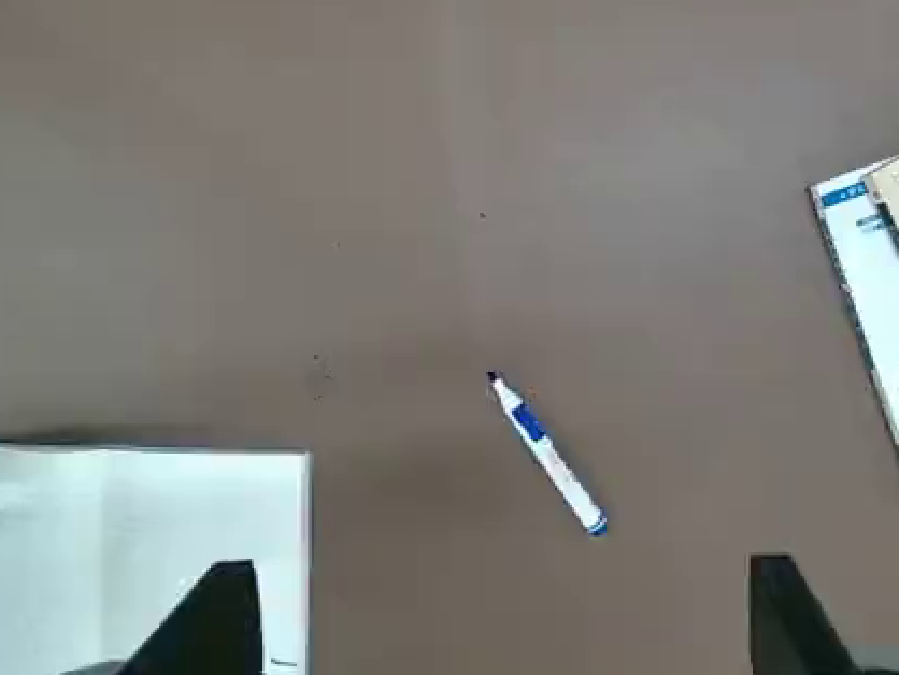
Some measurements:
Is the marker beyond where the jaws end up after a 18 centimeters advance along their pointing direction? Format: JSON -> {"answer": true}
